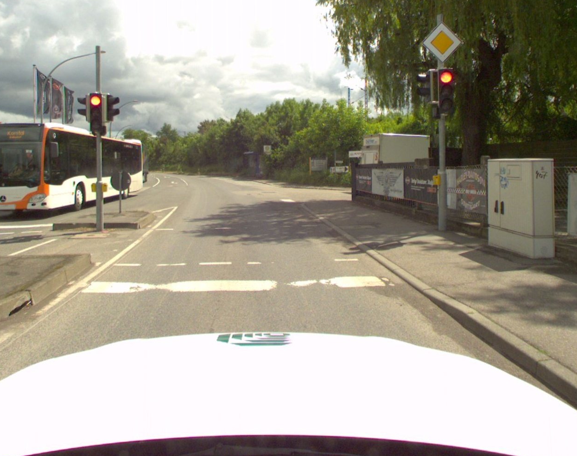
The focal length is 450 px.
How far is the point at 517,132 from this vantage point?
20649mm

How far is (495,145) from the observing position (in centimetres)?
2099

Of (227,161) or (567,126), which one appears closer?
(567,126)

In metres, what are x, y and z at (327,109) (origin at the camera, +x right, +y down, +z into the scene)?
(2.95, -9.10, 34.51)

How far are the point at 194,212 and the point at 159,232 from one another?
4705mm

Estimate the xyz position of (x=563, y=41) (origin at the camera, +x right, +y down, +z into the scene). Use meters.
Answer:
(8.76, -5.94, 14.60)

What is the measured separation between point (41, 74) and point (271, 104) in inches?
1067

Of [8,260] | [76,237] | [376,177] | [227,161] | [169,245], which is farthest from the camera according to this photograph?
[227,161]

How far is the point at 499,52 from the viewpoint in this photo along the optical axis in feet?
59.6

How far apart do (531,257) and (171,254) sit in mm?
5334

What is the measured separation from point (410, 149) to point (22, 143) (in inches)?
822

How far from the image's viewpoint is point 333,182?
111 feet

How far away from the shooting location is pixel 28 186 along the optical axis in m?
12.8

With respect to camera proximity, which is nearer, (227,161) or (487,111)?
(487,111)

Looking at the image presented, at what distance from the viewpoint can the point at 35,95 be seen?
26636mm

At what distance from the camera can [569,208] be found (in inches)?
249

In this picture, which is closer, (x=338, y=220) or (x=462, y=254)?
(x=462, y=254)

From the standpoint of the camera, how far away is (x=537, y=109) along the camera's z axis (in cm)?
1965

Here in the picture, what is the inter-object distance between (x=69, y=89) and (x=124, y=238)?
98.8 feet

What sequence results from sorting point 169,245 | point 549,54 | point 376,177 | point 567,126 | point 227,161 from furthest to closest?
point 227,161, point 567,126, point 549,54, point 376,177, point 169,245

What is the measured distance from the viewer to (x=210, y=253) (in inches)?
304

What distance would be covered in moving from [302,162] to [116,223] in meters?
31.3

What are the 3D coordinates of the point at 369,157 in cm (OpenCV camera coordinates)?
(467, -420, 2697)
